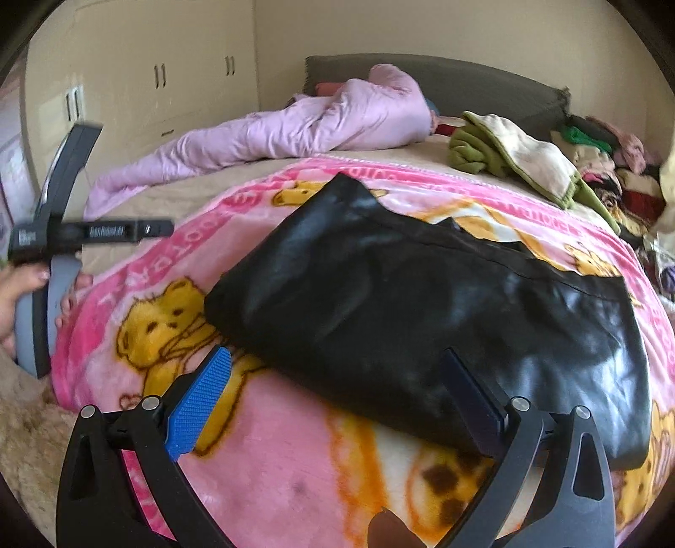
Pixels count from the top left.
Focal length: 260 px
Q1. Find the distance between the point at column 502, row 279 and the camera.
A1. about 233 millimetres

Q2. Which sits closer to the camera, the point at column 521, row 107 or the point at column 384, row 258, in this frame?
A2. the point at column 384, row 258

Q3. Distance from camera: which is greater, the point at column 455, row 186 or the point at column 530, row 294?
A3. the point at column 455, row 186

